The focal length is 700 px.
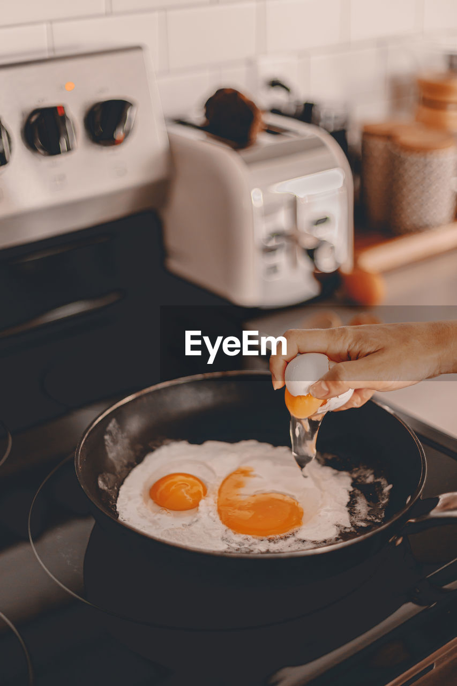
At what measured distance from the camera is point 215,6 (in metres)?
1.19

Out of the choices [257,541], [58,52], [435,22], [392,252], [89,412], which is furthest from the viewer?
[435,22]

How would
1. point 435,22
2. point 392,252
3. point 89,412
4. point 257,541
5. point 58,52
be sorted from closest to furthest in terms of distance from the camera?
point 257,541 → point 89,412 → point 58,52 → point 392,252 → point 435,22

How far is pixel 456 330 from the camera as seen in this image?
742 millimetres

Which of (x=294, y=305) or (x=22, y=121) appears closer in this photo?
(x=22, y=121)

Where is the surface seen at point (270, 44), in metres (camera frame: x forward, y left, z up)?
(1.30, -0.08, 0.55)

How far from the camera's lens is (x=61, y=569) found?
0.61 metres

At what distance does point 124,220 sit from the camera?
1032 mm

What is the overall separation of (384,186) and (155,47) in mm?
487

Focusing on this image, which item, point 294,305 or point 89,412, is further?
point 294,305

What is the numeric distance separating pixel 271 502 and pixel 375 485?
109mm

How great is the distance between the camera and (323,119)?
1.23 m

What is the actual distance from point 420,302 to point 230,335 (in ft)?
1.07

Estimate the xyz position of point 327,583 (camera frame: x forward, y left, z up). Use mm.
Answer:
(583, -83, -200)

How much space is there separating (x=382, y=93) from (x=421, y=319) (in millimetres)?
710

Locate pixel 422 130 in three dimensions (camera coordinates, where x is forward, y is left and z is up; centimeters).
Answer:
(130, -36, 39)

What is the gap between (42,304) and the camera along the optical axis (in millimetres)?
977

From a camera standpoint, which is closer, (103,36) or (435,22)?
(103,36)

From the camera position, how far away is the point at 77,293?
1.01m

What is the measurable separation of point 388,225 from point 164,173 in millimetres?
507

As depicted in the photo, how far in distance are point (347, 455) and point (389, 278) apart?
0.54 m

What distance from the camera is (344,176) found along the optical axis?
1068 mm

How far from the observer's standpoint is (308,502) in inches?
26.8
